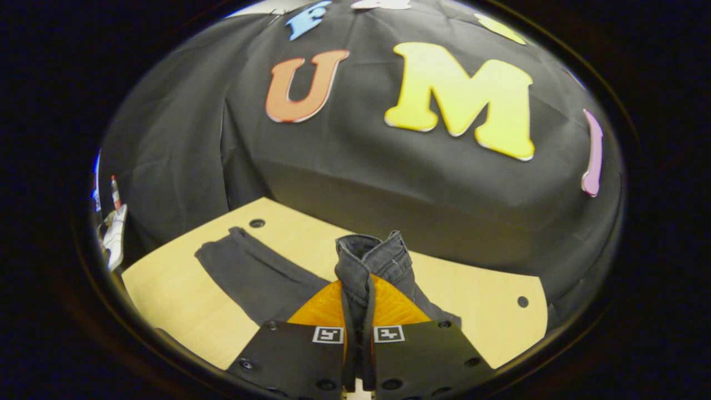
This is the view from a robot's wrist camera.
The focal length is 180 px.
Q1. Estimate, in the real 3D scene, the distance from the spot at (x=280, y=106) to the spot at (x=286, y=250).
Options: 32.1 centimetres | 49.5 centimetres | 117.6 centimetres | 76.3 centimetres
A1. 49.5 centimetres

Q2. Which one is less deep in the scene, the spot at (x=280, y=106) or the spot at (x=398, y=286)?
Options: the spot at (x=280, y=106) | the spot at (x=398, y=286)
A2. the spot at (x=398, y=286)

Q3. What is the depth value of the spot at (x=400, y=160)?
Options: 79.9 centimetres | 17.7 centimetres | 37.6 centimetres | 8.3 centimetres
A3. 37.6 centimetres

